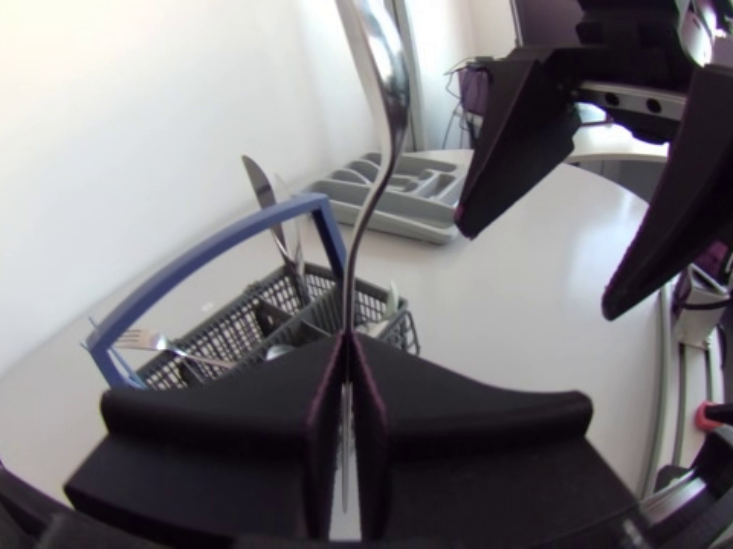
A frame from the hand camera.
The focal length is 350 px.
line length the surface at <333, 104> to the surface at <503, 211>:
1024 millimeters
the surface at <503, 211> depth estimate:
122 millimeters
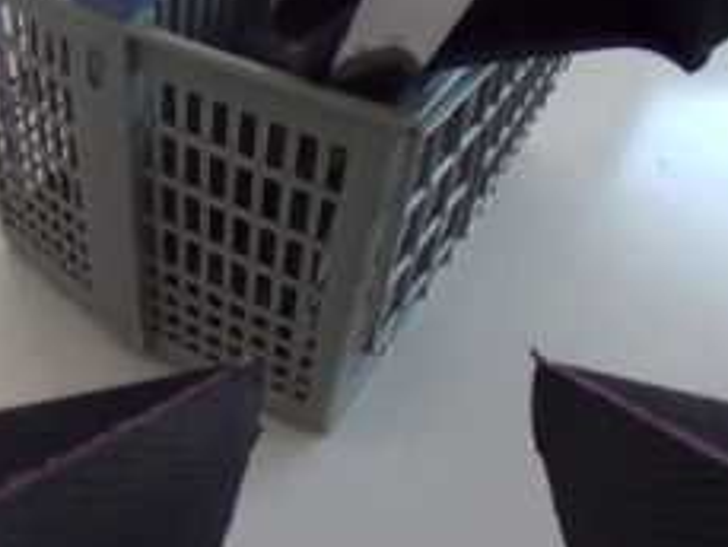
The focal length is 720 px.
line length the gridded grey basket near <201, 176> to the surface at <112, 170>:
25 millimeters
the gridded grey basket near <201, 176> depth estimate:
170 millimeters
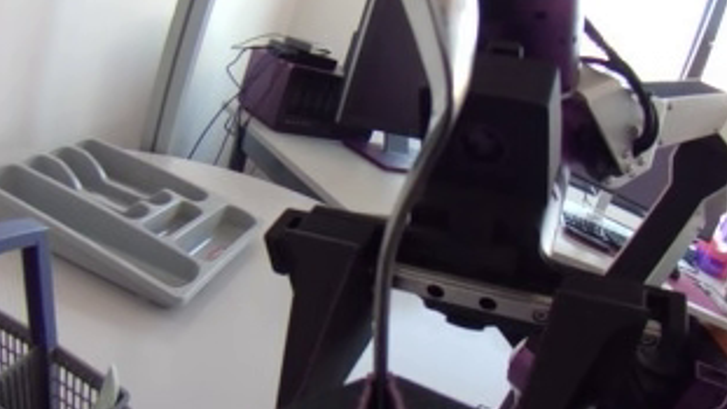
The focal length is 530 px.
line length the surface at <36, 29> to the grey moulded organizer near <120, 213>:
472 millimeters
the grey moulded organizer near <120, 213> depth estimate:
673 millimeters
